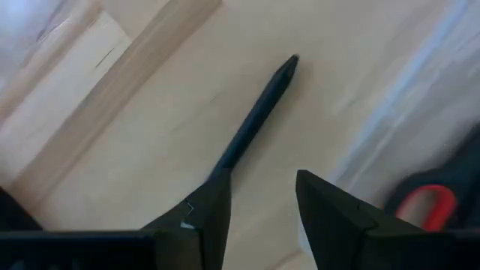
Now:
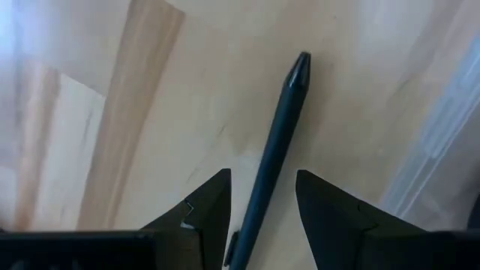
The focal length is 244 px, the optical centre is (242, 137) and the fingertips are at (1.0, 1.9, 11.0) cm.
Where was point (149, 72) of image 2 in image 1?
[178, 33]
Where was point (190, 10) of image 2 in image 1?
[227, 1]
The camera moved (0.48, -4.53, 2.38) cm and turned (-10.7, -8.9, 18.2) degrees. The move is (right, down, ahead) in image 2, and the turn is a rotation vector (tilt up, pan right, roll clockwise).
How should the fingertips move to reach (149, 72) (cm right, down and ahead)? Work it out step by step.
In image 1: (178, 33)
Lens distortion: small
Corrected for the turn = (178, 33) rotated by (10.7, 8.9, -18.2) degrees = (175, 2)
Disparity in y = 2 − 72 = -70 px
Pixels from centre = 2 − 137 = -135 px
Depth = (focal length × move down − pixels from centre × move ahead) ÷ disparity = (244 × (-4.53) − (-135) × 2.38) ÷ (-70) = (-1105.32 − (-321.3)) ÷ (-70) = -784.02 ÷ (-70) = 11.2 cm
Right of the camera = (x − centre x) × depth ÷ focal length = (149 − 242) × 11.2 ÷ 244 = -4.3 cm
Down from the camera = (y − centre y) × depth ÷ focal length = (72 − 137) × 11.2 ÷ 244 = -3.0 cm
Offset = (right, down, depth) − fingertips = (-4.3, -3.0, 11.2) − (1.0, 1.9, 11.0) = (-5.3, -4.9, 0.2) cm
Between the fingers? no
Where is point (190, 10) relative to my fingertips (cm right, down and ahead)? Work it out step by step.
In image 1: (227, 1)
Lens distortion: small
Corrected for the turn = (227, 1) rotated by (10.7, 8.9, -18.2) degrees = (210, -56)
Disparity in y = -56 − 10 = -66 px
Pixels from centre = -56 − 137 = -193 px
Depth = (focal length × move down − pixels from centre × move ahead) ÷ disparity = (244 × (-4.53) − (-193) × 2.38) ÷ (-66) = (-1105.32 − (-459.34)) ÷ (-66) = -645.98 ÷ (-66) = 9.8 cm
Right of the camera = (x − centre x) × depth ÷ focal length = (190 − 242) × 9.8 ÷ 244 = -2.1 cm
Down from the camera = (y − centre y) × depth ÷ focal length = (10 − 137) × 9.8 ÷ 244 = -5.1 cm
Offset = (right, down, depth) − fingertips = (-2.1, -5.1, 9.8) − (1.0, 1.9, 11.0) = (-3.1, -7.0, -1.2) cm
Between the fingers? no
